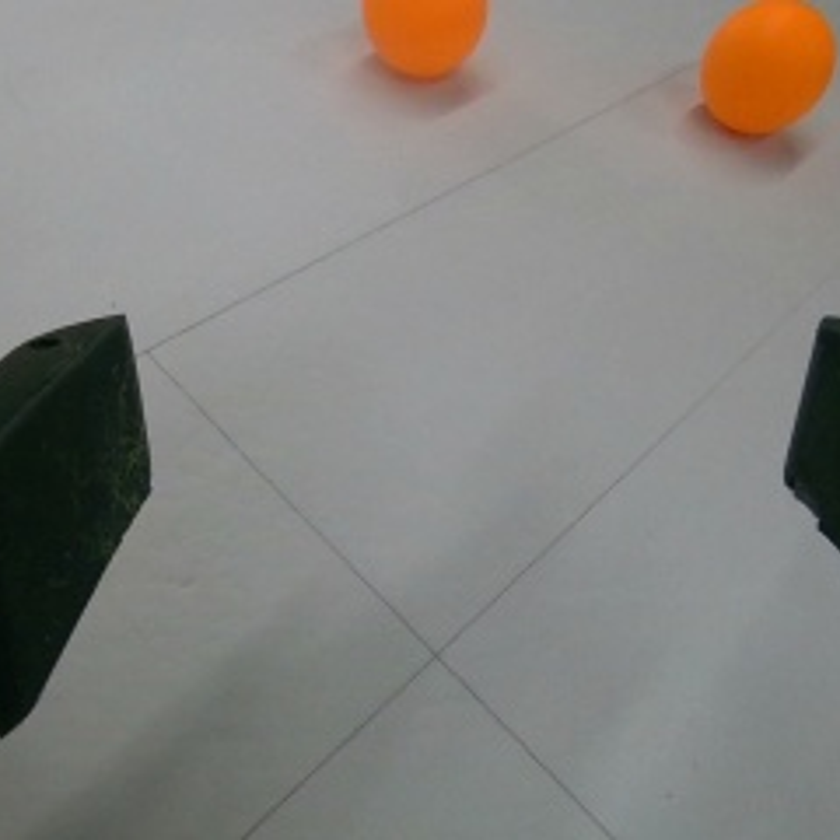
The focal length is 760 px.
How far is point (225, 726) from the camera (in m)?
0.125
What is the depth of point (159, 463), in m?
0.153
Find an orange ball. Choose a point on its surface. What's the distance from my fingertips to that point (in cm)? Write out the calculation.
Where the fingertips would meet: at (453, 387), depth ~ 10.8 cm
Orange ball: at (771, 47), depth ~ 23.0 cm
Forward = object depth - fingertip depth = 23.0 - 10.8 = 12.2 cm
Right of the fingertips ~ 10.3 cm
Down from the fingertips ~ -10.9 cm
Total distance = sqrt(forward**2 + right**2 + down**2) = sqrt(12.2**2 + 10.3**2 + (-10.9)**2) = 19.3 cm
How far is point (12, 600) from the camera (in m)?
0.069
